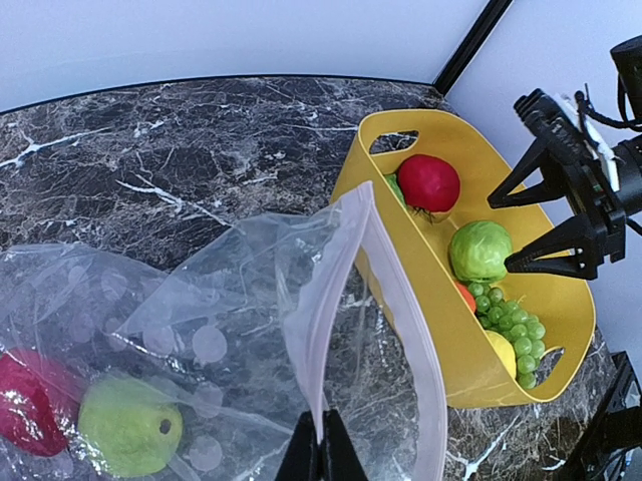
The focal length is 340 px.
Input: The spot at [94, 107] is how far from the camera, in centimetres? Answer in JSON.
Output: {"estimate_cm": 35.8}
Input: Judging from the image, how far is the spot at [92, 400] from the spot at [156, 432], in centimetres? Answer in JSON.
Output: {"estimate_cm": 5.3}
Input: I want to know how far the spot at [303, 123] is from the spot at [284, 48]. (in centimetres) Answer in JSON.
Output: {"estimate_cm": 15.9}
